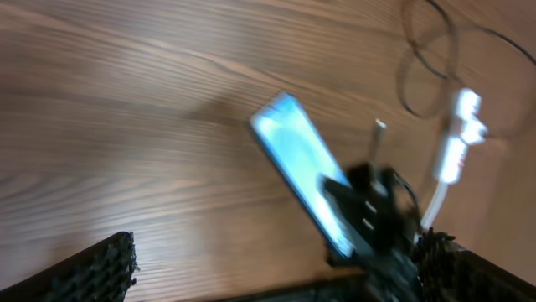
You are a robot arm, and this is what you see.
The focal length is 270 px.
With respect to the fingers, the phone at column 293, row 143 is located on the right.
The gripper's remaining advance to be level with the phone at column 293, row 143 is 159 mm.
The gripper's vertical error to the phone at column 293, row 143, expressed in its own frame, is 32 mm down.
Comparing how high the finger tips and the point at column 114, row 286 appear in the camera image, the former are higher.
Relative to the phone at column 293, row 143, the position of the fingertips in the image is lower.
